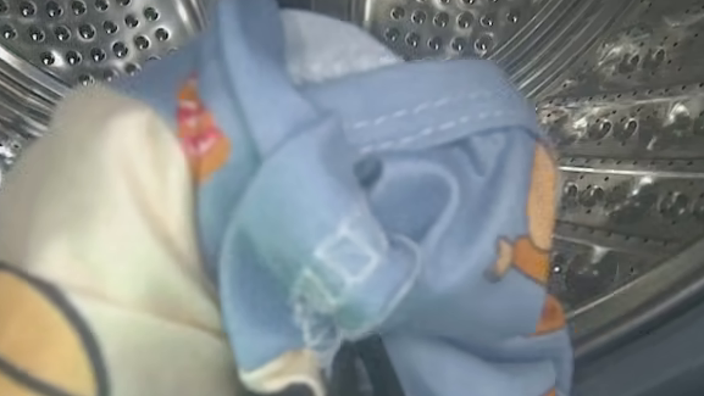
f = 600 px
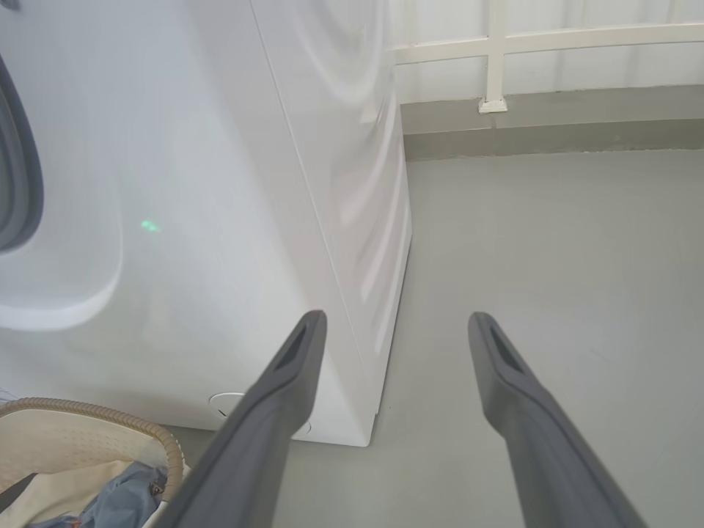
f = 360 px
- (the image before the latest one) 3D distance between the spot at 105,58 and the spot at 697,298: 14.6 inches
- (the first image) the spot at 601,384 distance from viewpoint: 6.2 inches
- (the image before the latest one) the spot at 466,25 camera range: 16.3 inches
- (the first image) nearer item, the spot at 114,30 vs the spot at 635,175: the spot at 635,175
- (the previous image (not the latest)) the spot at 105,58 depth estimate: 15.7 inches
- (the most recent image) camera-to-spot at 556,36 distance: 33.4 inches
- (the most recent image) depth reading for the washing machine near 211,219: 8.4 inches
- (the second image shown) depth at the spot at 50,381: 17.2 inches
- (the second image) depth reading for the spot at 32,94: 8.4 inches
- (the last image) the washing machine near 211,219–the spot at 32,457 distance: 16.7 inches
